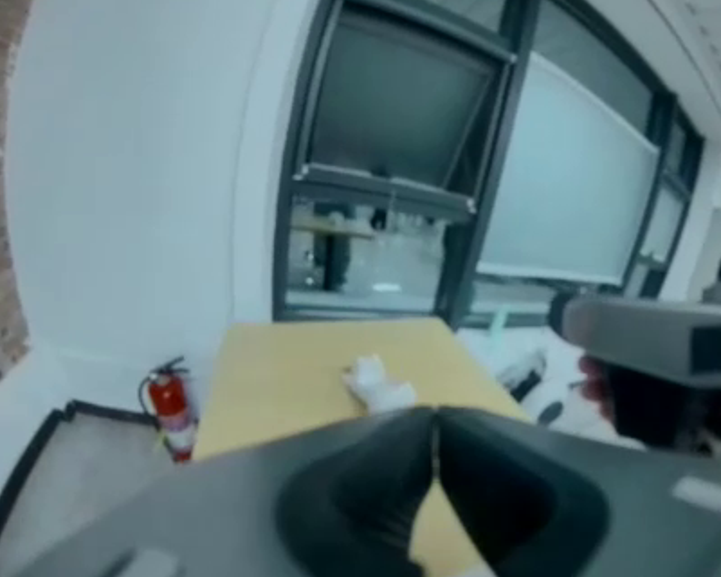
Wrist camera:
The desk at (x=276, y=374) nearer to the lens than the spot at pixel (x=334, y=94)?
yes

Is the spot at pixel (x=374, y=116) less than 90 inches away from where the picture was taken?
yes

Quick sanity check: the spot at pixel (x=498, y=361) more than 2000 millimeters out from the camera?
no

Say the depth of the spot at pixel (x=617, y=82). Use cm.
Maybe 105.3 centimeters.

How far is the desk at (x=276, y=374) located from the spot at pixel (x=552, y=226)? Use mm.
approx 1646 millimeters

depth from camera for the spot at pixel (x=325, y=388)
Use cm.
About 55.2 centimeters.

